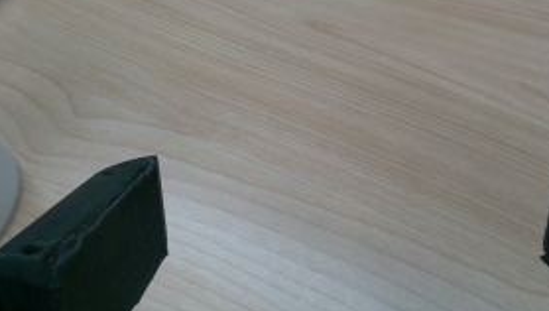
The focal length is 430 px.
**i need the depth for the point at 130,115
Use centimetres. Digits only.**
21.2

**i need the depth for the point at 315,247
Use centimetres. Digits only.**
16.3

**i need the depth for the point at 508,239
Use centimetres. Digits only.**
15.3

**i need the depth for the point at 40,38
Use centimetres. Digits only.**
25.4

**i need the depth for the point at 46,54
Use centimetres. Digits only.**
24.6

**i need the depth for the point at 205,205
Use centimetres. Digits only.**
17.9

